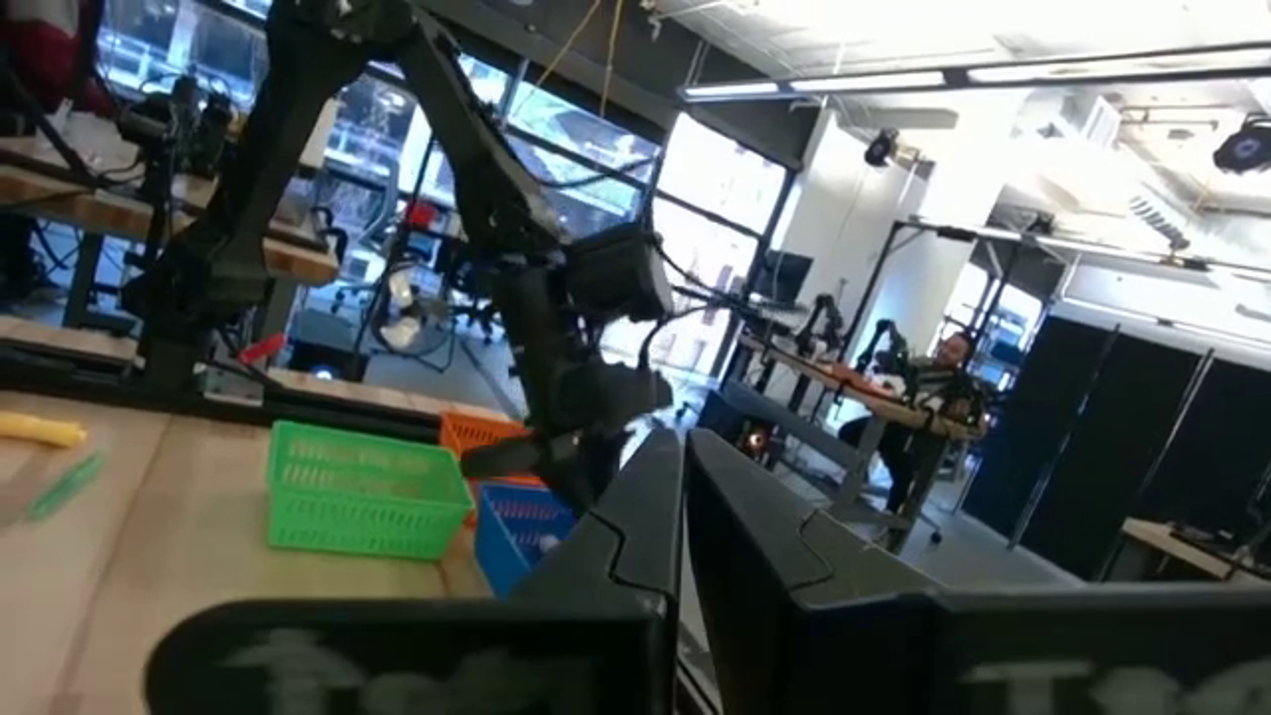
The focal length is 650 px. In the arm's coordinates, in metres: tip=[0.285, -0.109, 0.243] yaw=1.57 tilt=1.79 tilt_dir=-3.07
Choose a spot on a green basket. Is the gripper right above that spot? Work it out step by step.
Green basket: at (372, 507)
Where the gripper would land: below the picture
Offset right in the picture: about -0.146 m
Offset up in the picture: about 0.351 m
Picture right, in the arm's axes = (cos(yaw), sin(yaw)) = (cos(1.57), sin(1.57)) = (0.001, 1.000)
Picture up, in the arm's axes = (-sin(yaw), cos(yaw)) = (-1.000, 0.001)
Move = offset right * picture right + offset up * picture up = -0.146 * (0.001, 1.000) + 0.351 * (-1.000, 0.001) = (-0.351, -0.146) m
Goal = tip + move = (0.285, -0.109) + (-0.351, -0.146) = (-0.066, -0.255) m
Distance to move = sqrt((-0.351)^2 + (-0.146)^2) = 0.380 m
Lined up (within 0.02 m)? 0.380 >= 0.02, so no
